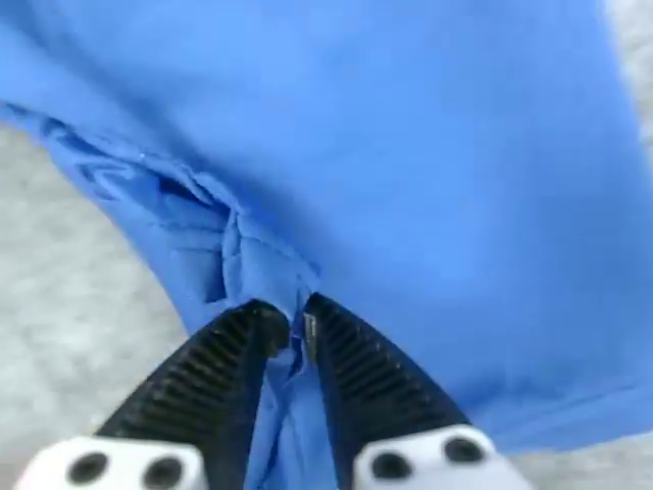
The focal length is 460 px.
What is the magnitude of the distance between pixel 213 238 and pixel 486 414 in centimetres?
10.2

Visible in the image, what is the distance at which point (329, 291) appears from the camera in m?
0.14

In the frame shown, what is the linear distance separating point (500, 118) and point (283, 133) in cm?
5.5

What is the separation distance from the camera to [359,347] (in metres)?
0.11

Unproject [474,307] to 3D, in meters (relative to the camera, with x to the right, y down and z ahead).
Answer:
(0.046, 0.020, 0.139)

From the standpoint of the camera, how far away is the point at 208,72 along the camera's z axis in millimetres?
117

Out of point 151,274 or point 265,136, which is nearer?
point 265,136

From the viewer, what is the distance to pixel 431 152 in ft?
0.41

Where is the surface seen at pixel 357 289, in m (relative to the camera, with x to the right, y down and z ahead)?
(0.011, 0.015, 0.141)

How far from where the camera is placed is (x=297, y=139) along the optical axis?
122mm

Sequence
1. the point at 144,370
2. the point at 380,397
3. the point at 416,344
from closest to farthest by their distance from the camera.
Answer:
the point at 380,397
the point at 416,344
the point at 144,370

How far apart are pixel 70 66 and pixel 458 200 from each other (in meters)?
0.11

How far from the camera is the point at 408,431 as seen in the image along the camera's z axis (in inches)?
3.26

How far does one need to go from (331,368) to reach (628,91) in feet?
0.32

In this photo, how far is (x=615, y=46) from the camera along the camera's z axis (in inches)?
4.20

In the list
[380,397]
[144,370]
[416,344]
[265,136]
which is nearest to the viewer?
[380,397]

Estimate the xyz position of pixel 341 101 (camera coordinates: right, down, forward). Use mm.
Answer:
(5, -36, 120)

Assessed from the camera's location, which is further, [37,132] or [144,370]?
[144,370]

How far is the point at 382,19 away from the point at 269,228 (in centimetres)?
6.1

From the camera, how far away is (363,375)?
98 millimetres

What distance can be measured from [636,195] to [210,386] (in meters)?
0.12

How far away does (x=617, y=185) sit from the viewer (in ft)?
0.40

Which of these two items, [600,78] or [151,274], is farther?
[151,274]
